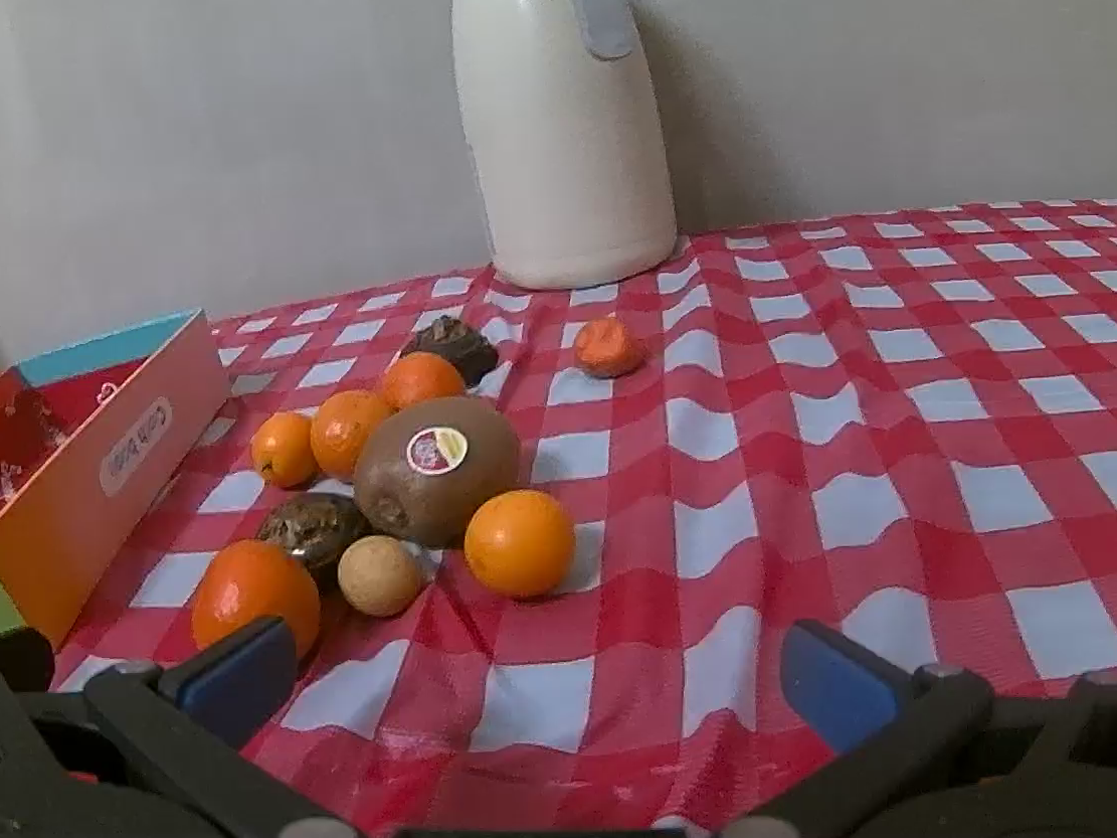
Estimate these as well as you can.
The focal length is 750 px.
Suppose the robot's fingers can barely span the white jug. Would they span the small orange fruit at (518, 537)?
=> yes
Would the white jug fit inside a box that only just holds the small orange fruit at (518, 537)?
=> no
